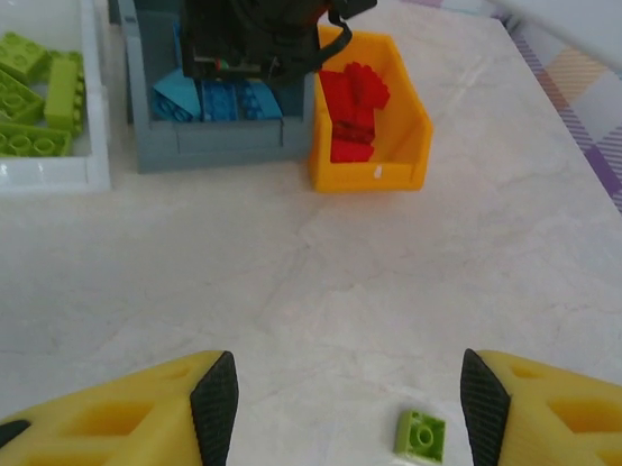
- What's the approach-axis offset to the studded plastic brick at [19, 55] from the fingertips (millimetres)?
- About 322 mm, forward only.
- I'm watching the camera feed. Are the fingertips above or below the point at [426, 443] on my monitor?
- In the photo, the fingertips are above the point at [426, 443].
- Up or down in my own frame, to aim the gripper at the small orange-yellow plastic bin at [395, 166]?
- It's down in the gripper's frame.
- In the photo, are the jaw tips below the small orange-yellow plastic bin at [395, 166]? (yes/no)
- Yes.
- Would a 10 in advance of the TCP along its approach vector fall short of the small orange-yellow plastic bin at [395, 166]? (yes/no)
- yes
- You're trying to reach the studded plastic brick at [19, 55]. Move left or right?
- From what I can see, left.
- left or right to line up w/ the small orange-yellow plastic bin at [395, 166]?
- Going by the photo, right.
